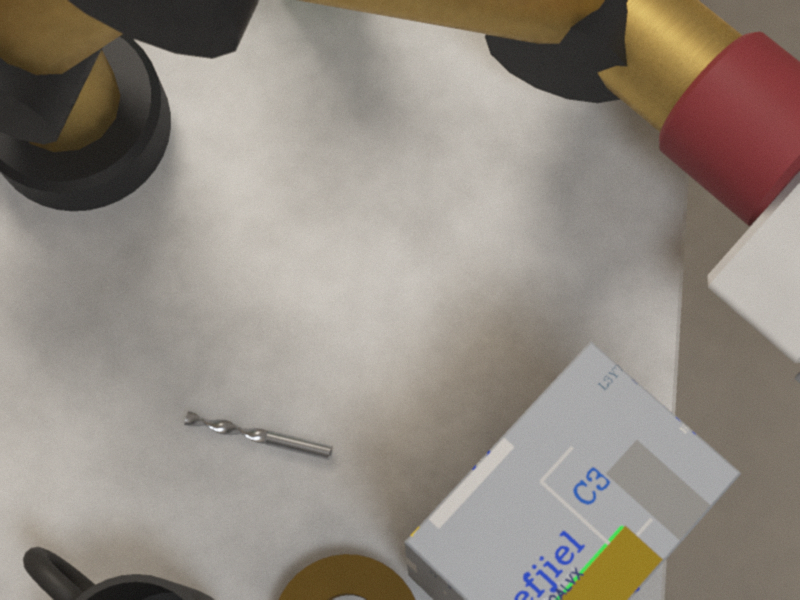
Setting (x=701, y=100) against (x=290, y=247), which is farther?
(x=290, y=247)

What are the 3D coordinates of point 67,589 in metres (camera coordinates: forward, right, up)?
(0.532, -0.133, -0.116)

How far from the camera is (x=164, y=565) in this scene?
23.91 inches

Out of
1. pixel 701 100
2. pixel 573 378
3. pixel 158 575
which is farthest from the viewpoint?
pixel 158 575

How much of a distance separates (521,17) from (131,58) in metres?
0.212

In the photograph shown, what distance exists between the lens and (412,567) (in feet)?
1.711

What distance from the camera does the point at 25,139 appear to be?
57.6 cm

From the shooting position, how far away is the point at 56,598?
1.746 feet

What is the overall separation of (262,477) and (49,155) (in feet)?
0.591

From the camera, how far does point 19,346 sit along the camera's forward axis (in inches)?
25.01

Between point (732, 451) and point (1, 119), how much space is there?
1.005m

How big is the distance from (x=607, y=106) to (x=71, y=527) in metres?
0.328

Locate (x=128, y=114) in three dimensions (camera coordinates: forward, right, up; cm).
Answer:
(62.8, -12.8, 8.7)

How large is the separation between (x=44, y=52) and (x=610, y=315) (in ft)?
0.948

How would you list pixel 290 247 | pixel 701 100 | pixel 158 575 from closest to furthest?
pixel 701 100, pixel 158 575, pixel 290 247

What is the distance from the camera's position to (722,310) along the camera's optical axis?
1431mm

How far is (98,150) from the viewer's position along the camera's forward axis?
624 mm

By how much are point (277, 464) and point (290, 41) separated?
215 mm

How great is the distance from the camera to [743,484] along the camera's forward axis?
1.382 meters

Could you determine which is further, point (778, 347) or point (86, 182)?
point (86, 182)

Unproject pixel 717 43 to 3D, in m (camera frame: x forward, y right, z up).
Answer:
(0.549, 0.131, 0.106)

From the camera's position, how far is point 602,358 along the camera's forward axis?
0.452 m
